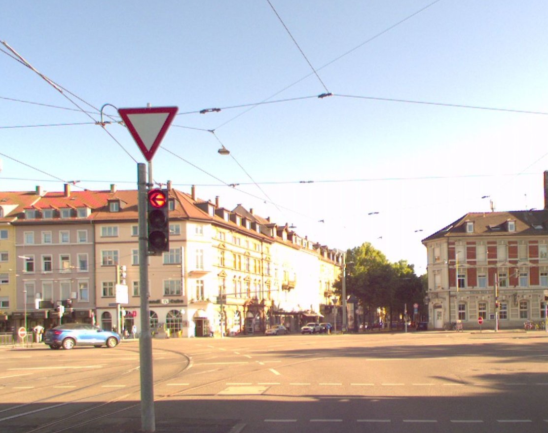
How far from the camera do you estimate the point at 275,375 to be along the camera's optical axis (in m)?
11.9

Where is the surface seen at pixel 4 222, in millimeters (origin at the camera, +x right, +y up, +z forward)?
(-31983, -1271, 63146)

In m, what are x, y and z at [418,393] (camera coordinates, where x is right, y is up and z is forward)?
(2.81, -3.34, 8.59)

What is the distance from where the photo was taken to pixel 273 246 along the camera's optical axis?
78.6 m

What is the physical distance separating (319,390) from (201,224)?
5329cm

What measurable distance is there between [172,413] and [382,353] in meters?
12.6

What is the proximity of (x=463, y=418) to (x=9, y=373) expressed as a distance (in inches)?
543

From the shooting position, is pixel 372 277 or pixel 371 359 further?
pixel 372 277

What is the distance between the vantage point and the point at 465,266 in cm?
5484

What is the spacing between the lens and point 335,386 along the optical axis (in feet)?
31.5

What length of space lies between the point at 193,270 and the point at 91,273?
40.8 feet

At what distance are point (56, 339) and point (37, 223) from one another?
1522 inches

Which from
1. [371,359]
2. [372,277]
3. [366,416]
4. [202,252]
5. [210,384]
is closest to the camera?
[366,416]

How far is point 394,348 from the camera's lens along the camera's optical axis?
2056 centimetres

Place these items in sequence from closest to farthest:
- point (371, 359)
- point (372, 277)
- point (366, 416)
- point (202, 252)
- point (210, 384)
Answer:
point (366, 416)
point (210, 384)
point (371, 359)
point (202, 252)
point (372, 277)

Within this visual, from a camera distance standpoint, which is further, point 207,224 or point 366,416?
point 207,224

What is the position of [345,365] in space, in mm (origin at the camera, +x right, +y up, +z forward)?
(2209, -4458, 13959)

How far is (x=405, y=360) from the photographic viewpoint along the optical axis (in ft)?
49.5

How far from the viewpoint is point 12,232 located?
63.7m

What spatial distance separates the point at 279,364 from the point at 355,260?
179 feet

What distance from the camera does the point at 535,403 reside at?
24.0 feet

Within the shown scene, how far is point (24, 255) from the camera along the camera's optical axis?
6279 cm
